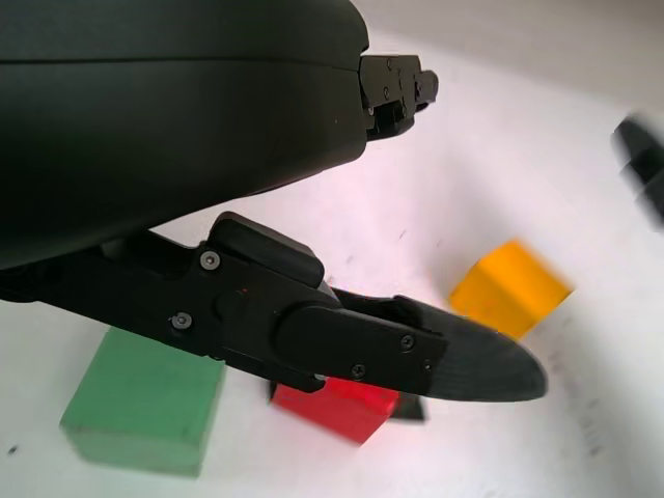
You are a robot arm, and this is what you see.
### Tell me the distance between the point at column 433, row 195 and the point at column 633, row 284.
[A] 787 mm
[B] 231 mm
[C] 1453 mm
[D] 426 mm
[B] 231 mm

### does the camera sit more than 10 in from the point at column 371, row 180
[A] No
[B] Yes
[B] Yes

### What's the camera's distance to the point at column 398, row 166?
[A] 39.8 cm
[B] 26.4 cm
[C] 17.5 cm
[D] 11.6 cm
[A] 39.8 cm

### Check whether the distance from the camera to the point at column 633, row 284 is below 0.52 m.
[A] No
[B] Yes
[B] Yes

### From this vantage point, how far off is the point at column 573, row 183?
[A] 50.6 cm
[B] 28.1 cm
[A] 50.6 cm

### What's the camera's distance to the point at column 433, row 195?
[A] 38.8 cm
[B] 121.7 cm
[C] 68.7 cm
[A] 38.8 cm

